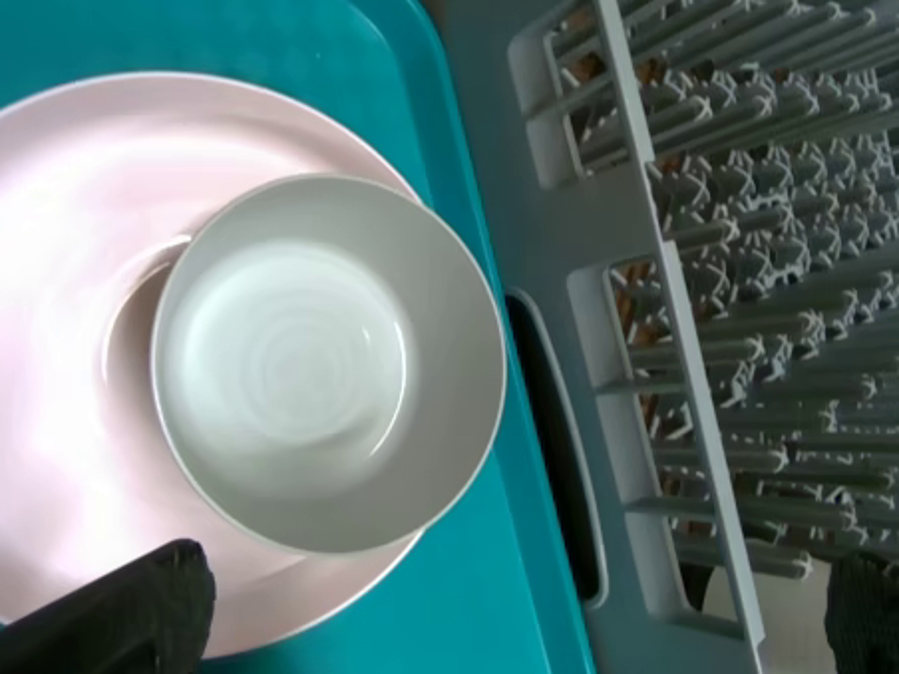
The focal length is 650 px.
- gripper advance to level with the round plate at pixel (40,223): 11.6 centimetres
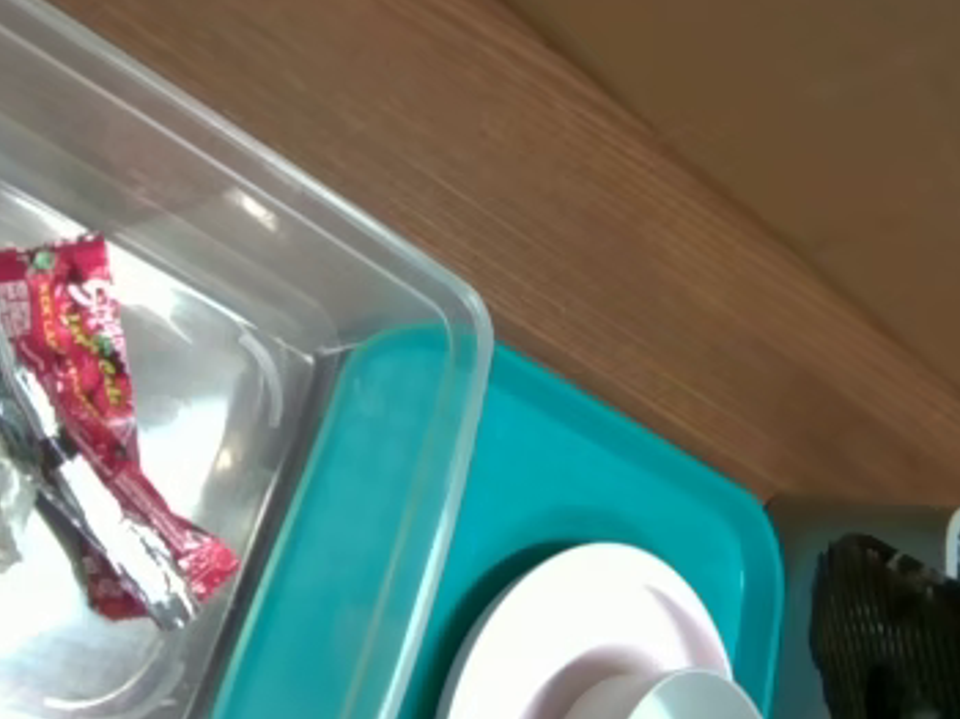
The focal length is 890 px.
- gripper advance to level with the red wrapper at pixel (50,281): 19.0 centimetres
